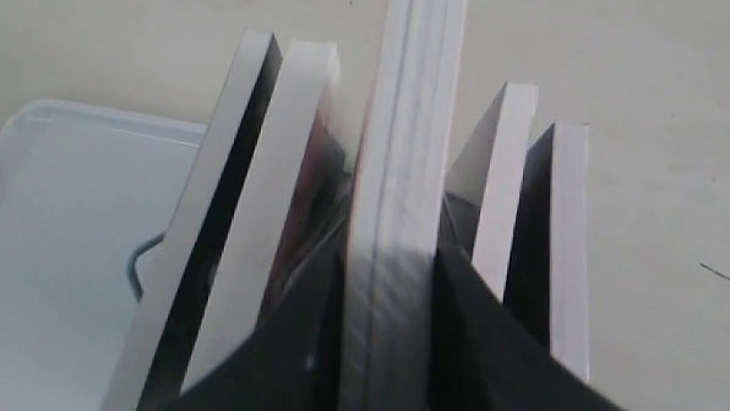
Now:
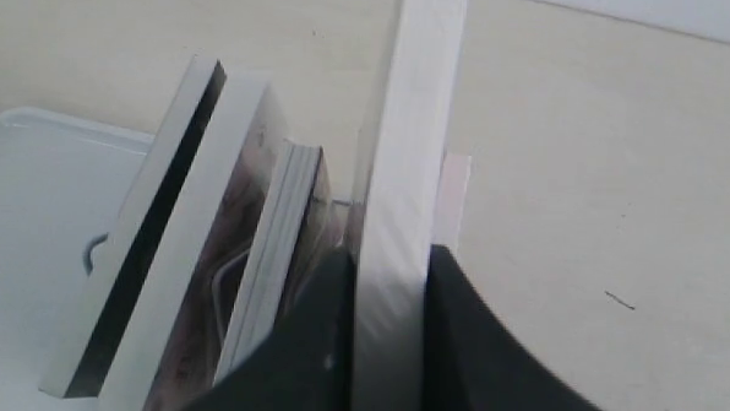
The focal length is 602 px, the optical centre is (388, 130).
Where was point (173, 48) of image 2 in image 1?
[204, 30]
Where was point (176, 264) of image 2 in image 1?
[248, 272]
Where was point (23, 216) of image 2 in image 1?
[63, 219]
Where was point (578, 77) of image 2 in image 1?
[649, 31]
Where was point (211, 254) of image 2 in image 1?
[284, 257]
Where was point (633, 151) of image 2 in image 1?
[718, 109]
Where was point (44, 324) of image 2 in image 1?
[95, 332]
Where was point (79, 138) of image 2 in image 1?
[114, 132]
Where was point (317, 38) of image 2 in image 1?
[357, 9]
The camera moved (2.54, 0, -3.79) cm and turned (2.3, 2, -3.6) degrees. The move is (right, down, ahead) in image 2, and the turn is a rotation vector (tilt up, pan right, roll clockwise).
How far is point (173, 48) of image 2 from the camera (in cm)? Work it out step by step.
Same point in image 1: (204, 30)
Lens distortion: small
With the camera's turn undone = (204, 30) rotated by (-2.3, -2, 3.6) degrees = (188, 42)
Disparity in x = 188 - 173 = 15 px
Pixels from centre = 188 - 388 = -200 px
Depth = (focal length * move right - pixels from centre * move ahead) / disparity = (602 * 2.54 - (-200) * (-3.79)) / 15 = (1529.08 - 758) / 15 = 771.08 / 15 = 51.4 cm
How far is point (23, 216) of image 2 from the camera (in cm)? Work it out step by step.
Same point in image 1: (63, 219)
Lens distortion: small
With the camera's turn undone = (63, 219) rotated by (-2.3, -2, 3.6) degrees = (27, 224)
Disparity in y = 224 - 216 = 8 px, too small to triangulate
Depth: about 45.4 cm
